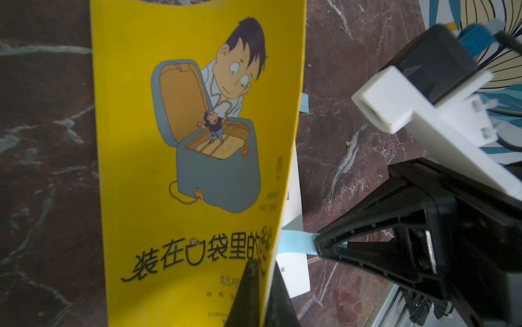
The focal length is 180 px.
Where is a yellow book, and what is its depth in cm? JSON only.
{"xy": [198, 69], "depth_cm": 13.1}
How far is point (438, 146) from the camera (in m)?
0.109
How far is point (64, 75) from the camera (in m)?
0.109
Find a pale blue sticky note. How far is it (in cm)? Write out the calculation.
Pixel: (296, 241)
Edges: (297, 252), (298, 231)
Span in the image = √((298 − 297)² + (252 − 231)²) = 21 px
Physical span ≈ 1.7 cm
Distance from the camera = focal length × physical span ÷ span in the image = 180 × 1.7 ÷ 21 = 14.6 cm
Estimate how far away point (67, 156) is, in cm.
10.7
